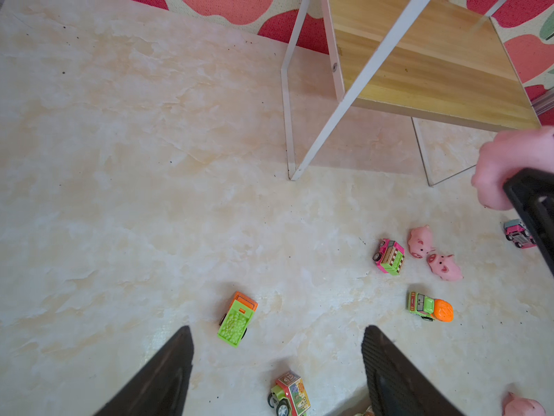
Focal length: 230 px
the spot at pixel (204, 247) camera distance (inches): 12
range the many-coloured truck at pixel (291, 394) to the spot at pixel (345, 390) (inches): 3
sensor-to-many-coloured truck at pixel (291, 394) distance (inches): 10
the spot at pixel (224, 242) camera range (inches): 12
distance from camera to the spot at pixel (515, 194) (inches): 5
